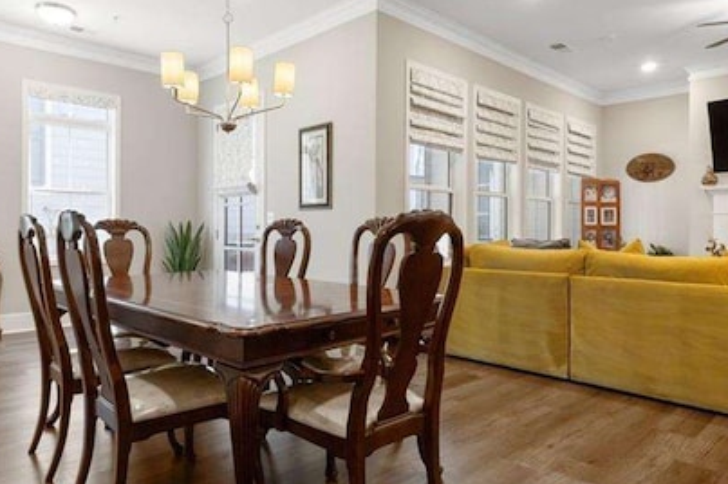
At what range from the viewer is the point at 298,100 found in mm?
5068

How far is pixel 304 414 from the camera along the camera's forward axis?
5.68 ft

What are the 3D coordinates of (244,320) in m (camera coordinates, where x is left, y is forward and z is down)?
(0.38, 1.68, 0.25)

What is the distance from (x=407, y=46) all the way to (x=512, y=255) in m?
2.12

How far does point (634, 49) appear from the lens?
612cm

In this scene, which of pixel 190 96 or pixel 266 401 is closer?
pixel 266 401

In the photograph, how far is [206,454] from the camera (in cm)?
243

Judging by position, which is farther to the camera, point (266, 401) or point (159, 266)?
point (159, 266)

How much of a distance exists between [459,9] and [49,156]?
4.26 metres

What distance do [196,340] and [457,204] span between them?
415cm

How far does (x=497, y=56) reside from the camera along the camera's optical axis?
5928mm

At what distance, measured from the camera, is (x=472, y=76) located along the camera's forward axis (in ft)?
18.3

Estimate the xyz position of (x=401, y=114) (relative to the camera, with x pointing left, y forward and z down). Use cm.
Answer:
(-32, 468, -111)

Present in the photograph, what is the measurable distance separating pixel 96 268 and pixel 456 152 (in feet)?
14.3

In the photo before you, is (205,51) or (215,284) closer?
(215,284)

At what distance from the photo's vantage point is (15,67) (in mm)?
4890

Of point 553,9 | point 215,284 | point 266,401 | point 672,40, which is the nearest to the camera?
point 266,401

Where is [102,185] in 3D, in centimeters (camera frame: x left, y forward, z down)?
(284, 557, -62)

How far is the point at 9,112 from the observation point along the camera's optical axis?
4.86 metres

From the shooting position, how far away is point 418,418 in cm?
182

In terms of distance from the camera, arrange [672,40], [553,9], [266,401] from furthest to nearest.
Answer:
[672,40] > [553,9] > [266,401]

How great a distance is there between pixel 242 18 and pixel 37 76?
216 centimetres

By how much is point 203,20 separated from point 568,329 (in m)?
4.08
